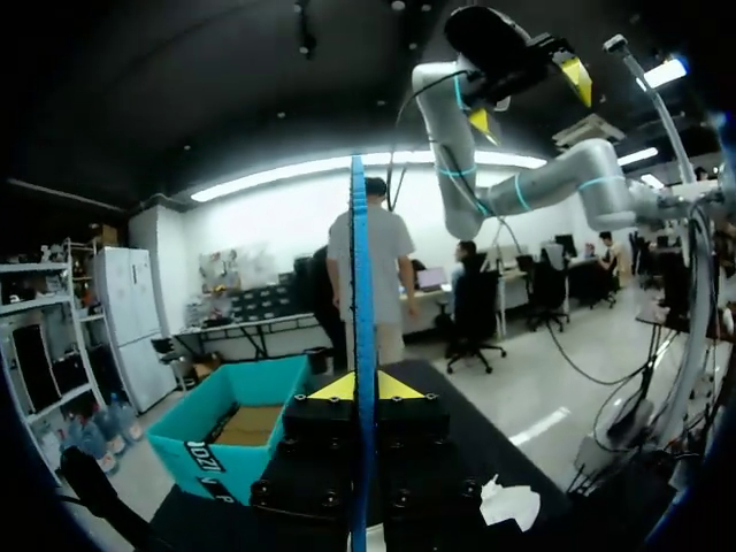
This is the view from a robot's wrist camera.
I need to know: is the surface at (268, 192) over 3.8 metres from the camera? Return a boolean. False
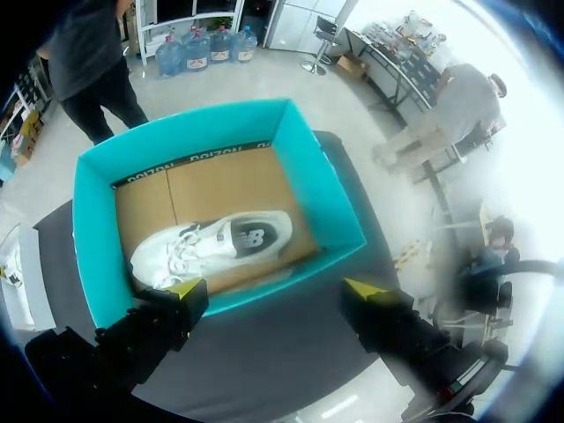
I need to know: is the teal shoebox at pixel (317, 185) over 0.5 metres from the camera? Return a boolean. False
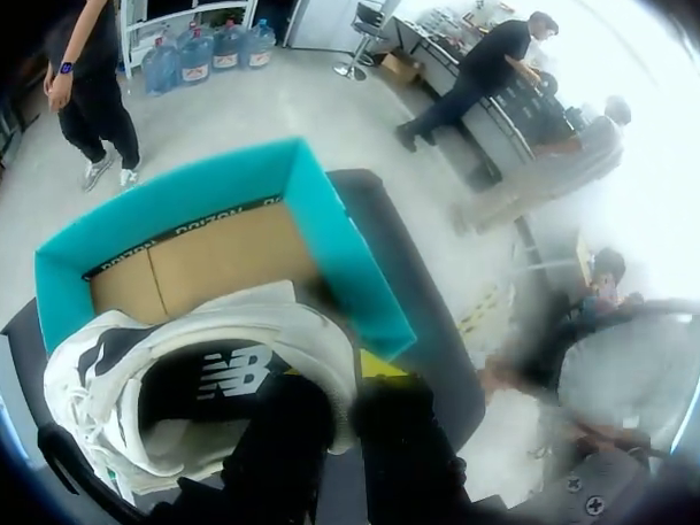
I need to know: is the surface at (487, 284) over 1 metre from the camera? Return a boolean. True
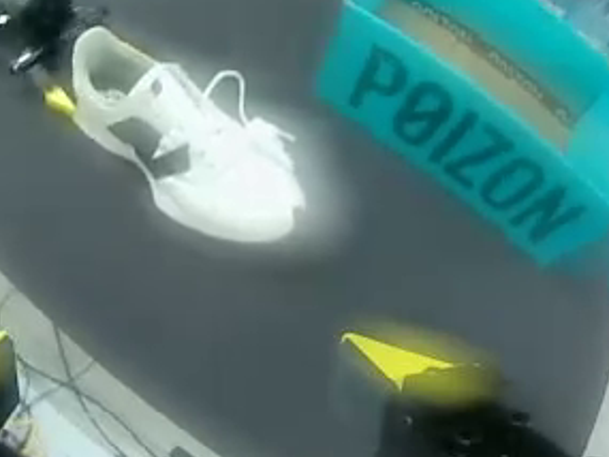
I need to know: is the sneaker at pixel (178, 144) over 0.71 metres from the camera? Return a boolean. False
